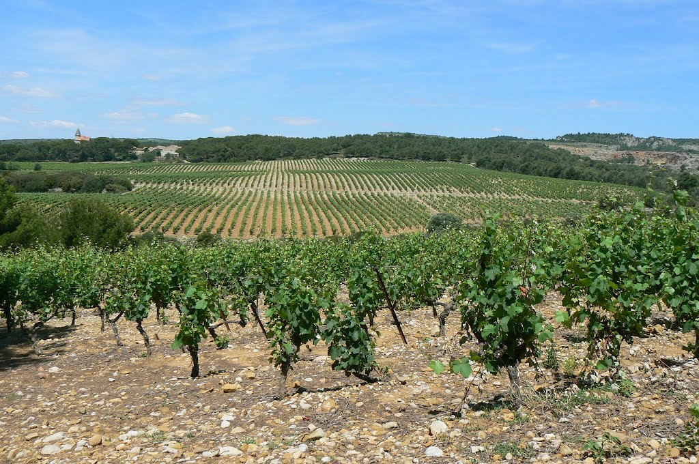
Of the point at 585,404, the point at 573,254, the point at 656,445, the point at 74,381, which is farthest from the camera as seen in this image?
the point at 74,381

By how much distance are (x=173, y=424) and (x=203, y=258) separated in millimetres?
8824

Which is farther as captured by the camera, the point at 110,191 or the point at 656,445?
the point at 110,191

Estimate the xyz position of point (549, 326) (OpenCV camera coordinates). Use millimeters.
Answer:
(2138, 1009, 4996)

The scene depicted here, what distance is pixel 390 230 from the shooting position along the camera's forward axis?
171 feet

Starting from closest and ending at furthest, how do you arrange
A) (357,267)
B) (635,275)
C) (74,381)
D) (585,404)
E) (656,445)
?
(656,445)
(585,404)
(635,275)
(74,381)
(357,267)

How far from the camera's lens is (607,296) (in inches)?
229

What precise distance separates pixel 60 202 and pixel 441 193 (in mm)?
53189

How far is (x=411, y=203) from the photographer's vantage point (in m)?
66.2

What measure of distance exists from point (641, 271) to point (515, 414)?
4.20m

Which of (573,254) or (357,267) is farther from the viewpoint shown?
(357,267)

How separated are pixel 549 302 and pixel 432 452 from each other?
9.27m

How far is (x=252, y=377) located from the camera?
857 cm

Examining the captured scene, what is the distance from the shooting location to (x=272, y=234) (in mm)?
48062

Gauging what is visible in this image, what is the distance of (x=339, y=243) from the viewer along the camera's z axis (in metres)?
22.0

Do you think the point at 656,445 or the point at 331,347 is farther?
the point at 331,347

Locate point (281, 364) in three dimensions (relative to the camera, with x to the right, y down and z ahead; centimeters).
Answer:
(-106, 206, 729)

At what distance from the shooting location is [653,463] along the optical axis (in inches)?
148

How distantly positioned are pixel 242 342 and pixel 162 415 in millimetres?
5494

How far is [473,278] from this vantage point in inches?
229

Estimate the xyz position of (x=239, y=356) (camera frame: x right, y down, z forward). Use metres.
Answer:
(-2.57, 2.92, 10.96)

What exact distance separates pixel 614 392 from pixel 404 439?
2.45 meters

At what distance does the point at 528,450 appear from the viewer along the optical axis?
14.3ft
